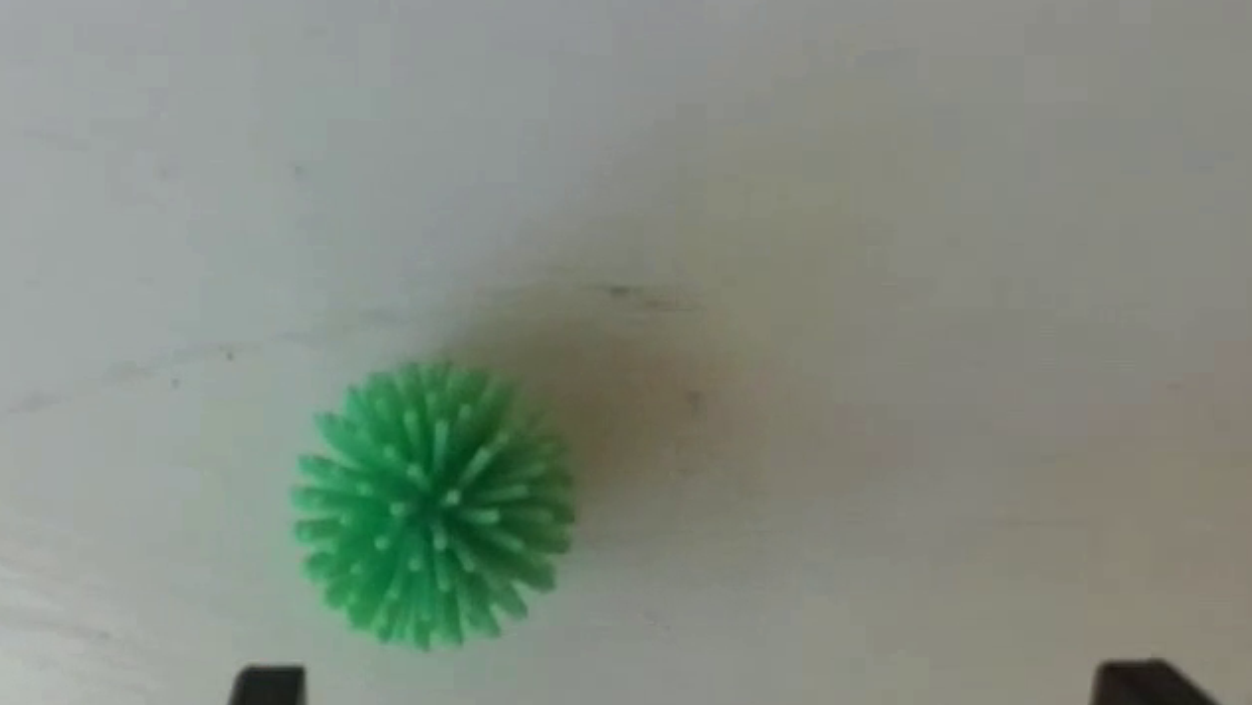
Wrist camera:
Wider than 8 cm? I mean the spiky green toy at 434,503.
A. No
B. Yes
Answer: A
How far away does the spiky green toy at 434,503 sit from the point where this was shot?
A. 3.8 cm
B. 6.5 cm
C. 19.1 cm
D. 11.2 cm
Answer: C
